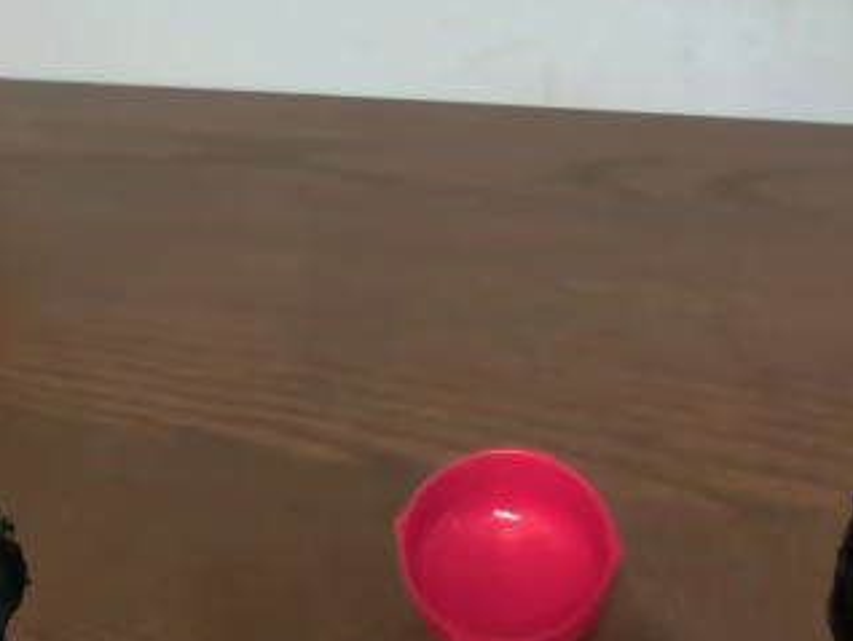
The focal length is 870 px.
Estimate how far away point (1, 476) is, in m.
0.33
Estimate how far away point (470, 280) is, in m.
0.43
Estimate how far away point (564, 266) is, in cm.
43.8
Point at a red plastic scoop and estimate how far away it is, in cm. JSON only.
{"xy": [508, 537], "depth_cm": 28.1}
